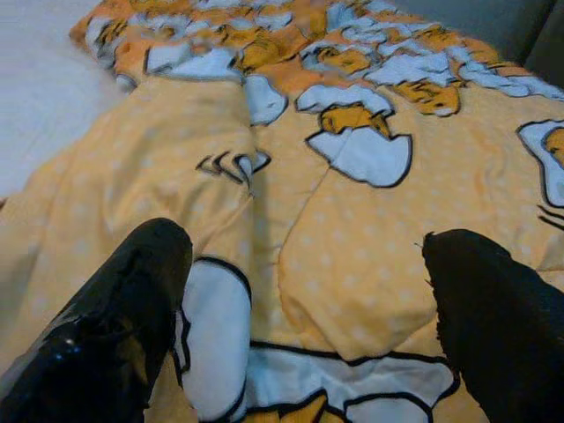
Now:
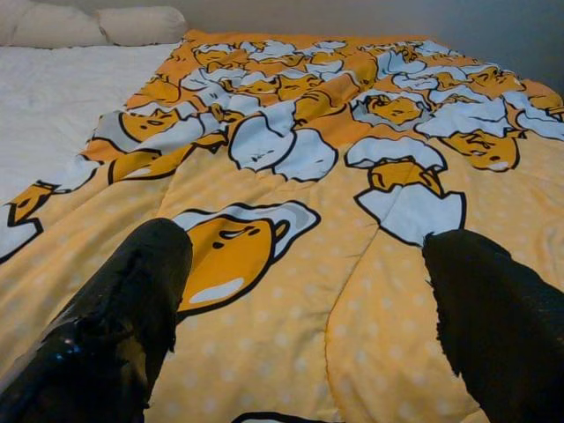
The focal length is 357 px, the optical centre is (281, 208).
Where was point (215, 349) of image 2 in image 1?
hidden
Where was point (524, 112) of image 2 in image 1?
[465, 65]
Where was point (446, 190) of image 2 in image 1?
[394, 133]
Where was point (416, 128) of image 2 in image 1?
[365, 77]
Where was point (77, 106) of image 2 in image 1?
out of view
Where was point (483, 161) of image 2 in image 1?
[428, 107]
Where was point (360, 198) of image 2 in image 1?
[311, 140]
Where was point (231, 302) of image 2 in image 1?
hidden
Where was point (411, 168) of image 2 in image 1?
[361, 113]
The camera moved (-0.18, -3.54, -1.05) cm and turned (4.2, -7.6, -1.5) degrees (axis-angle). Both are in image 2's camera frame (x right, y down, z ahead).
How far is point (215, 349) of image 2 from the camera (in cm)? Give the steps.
Same point in image 1: hidden, so can't triangulate
Depth ≈ 28.3 cm
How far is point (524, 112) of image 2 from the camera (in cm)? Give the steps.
Same point in image 1: (465, 65)
Lens distortion: small
With the camera's turn undone = (465, 65) rotated by (-4.2, 7.6, 1.5) degrees = (527, 90)
Disparity in y = 90 - 112 = -22 px
Pixels from centre = 90 - 208 = -118 px
Depth = (focal length × move down - pixels from centre × move ahead) / disparity = (357 × (-3.54) - (-118) × (-1.05)) / (-22) = (-1263.78 - 123.9) / (-22) = -1387.68 / (-22) = 63.1 cm
